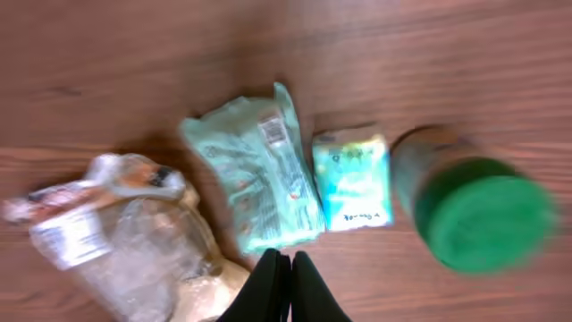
Find the distance between the small teal packet at 350,180 and the camera. No need to be exact.

21 cm

what's the real distance the small teal packet at 350,180 to the teal pouch at 264,174
No need to be exact.

6 cm

What's the camera's distance to the teal pouch at 264,174? No need to be exact.

21 cm

